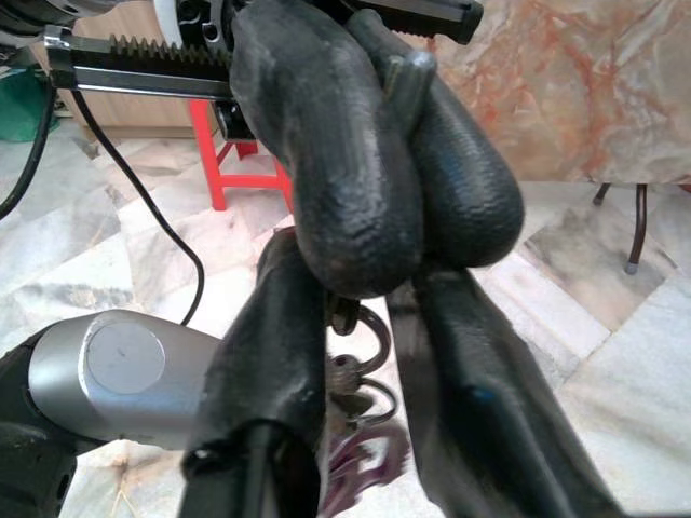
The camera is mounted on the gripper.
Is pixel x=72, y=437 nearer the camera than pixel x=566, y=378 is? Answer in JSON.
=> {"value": true}
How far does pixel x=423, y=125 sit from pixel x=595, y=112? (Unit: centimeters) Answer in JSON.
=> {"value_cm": 97.8}
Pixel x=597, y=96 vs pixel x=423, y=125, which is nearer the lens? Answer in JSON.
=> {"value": "pixel x=423, y=125"}
